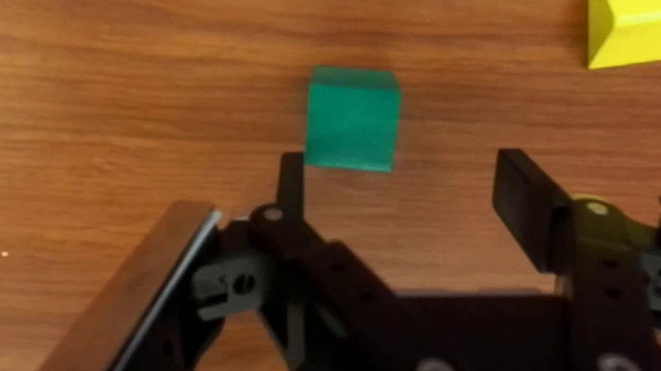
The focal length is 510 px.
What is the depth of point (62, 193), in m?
0.226
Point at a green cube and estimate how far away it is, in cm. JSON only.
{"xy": [353, 94], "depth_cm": 17.1}
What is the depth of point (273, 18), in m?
0.196
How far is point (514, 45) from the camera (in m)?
0.194
